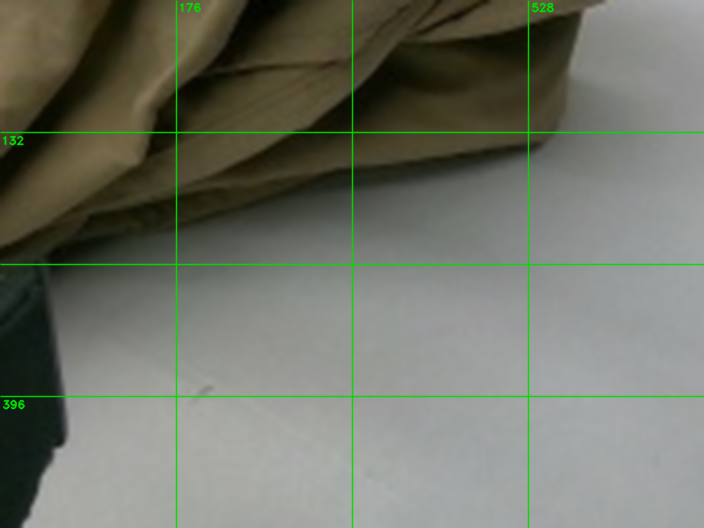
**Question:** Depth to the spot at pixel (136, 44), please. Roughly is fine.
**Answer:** 0.17 m

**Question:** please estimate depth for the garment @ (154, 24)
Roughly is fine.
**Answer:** 0.17 m

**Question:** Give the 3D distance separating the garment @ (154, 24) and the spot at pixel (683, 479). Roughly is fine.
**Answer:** 0.14 m

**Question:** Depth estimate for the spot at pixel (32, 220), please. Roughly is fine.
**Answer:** 0.19 m

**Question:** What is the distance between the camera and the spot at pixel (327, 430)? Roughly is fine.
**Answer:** 0.17 m

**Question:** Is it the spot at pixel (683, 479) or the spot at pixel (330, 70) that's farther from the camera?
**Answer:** The spot at pixel (330, 70)

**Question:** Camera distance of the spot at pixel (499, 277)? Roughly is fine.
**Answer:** 0.19 m

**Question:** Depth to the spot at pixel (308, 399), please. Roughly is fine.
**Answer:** 0.18 m

